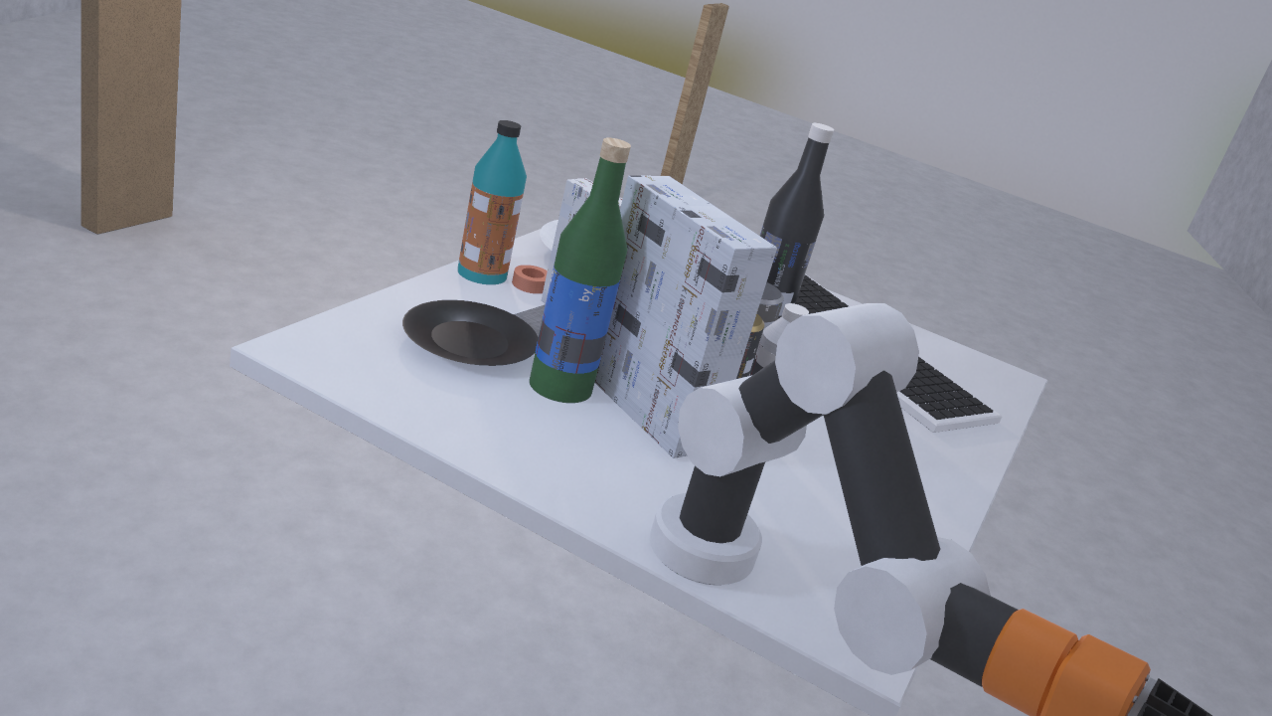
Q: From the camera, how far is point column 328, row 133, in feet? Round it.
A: 13
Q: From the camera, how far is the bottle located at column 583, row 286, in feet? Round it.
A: 4
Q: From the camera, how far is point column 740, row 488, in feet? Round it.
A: 3
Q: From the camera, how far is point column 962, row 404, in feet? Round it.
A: 5
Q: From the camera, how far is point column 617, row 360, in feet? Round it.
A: 4
